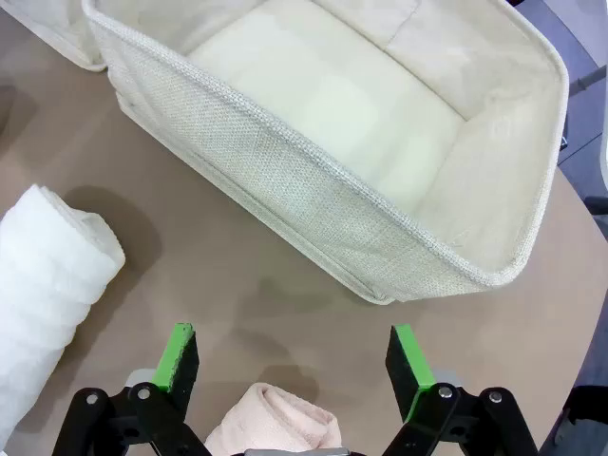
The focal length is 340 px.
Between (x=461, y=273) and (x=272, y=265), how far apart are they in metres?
0.143

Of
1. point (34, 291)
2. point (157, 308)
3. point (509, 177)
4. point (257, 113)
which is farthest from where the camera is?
point (157, 308)

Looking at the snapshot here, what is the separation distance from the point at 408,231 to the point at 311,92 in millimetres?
183

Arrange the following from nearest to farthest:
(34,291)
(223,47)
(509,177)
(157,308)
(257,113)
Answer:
(257,113)
(34,291)
(509,177)
(157,308)
(223,47)

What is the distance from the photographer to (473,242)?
19.0 centimetres

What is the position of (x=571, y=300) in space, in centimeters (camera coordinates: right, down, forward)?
(31.4, 7.8, 31.1)

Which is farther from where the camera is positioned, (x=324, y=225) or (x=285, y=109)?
(x=285, y=109)

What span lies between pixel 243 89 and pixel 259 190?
12.1 cm

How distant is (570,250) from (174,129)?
42.3 centimetres

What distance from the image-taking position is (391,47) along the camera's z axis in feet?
0.956

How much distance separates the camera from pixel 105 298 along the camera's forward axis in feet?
0.727

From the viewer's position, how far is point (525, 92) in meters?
0.233

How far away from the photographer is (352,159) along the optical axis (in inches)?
10.72

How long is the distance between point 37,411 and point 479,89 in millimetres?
489

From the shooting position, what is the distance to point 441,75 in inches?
11.36

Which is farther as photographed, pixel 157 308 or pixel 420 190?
pixel 420 190

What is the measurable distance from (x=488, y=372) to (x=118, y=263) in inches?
12.82

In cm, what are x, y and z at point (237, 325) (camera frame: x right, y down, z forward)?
(-4.9, 6.6, 23.9)

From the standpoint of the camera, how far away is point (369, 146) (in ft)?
0.906

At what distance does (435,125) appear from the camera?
29.2 centimetres

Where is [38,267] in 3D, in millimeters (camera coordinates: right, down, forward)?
(-152, 19, 153)

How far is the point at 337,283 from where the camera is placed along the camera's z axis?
0.258 meters

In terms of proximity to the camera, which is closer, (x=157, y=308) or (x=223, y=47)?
(x=157, y=308)
